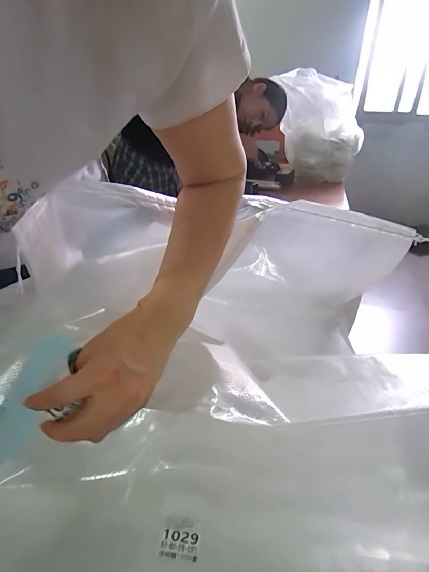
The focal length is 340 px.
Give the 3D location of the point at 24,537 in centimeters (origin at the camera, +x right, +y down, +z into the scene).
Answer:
(-21.9, 29.0, 38.6)

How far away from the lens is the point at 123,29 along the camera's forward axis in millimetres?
194

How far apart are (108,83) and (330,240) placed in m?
0.32

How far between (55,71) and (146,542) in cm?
45.4

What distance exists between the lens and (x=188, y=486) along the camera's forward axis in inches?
15.61

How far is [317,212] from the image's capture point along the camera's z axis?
425 mm

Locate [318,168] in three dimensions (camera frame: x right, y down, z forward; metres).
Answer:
(0.470, -0.528, 1.509)

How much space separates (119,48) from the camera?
0.20 metres

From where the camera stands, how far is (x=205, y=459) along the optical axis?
41.0cm

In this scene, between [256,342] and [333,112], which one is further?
[333,112]

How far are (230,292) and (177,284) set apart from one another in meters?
0.18

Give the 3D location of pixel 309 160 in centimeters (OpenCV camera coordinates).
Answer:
(43.7, -57.8, 154.3)

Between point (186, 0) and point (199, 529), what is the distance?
0.49m

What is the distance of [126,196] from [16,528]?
402mm

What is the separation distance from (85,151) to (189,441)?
344 mm

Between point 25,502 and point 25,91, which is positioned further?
point 25,502

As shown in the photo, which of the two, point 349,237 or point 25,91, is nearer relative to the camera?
point 25,91

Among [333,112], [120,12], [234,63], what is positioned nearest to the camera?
[120,12]

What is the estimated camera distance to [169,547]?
0.38 metres

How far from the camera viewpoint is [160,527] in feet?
1.28

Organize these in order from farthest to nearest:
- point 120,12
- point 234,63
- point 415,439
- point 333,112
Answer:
point 333,112 > point 415,439 > point 234,63 > point 120,12

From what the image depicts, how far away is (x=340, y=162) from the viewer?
4.928 ft

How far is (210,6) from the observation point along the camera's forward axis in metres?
0.20
